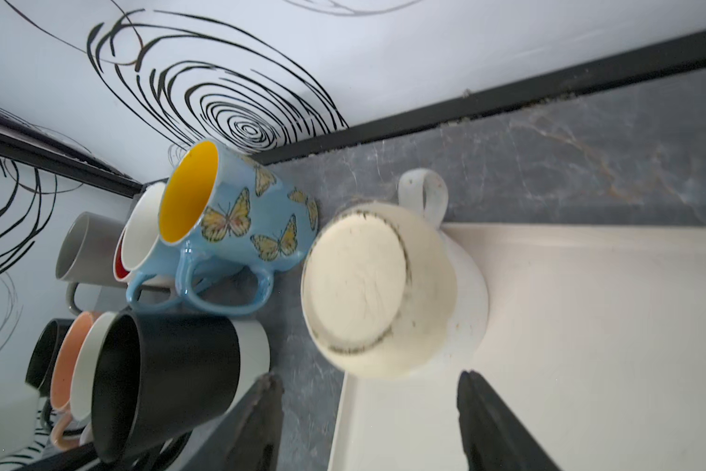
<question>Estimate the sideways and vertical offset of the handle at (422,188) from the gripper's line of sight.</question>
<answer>right 3.5 cm, then up 0.9 cm</answer>
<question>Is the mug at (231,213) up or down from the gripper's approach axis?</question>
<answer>down</answer>
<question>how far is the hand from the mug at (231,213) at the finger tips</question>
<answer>roughly 18.2 cm</answer>
